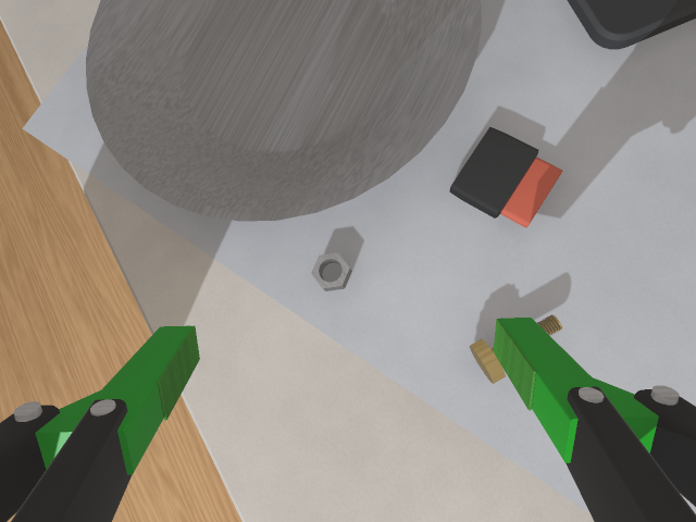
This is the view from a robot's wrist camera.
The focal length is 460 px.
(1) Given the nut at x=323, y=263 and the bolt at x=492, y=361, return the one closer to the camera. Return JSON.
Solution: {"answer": "bolt"}
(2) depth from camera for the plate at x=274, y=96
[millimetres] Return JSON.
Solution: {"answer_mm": 195}
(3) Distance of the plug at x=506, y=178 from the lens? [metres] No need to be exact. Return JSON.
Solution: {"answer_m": 0.17}
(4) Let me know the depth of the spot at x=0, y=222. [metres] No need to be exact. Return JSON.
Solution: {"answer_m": 1.34}
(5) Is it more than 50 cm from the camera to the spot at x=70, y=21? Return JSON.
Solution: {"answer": false}
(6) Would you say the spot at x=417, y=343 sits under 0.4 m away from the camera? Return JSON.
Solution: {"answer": true}
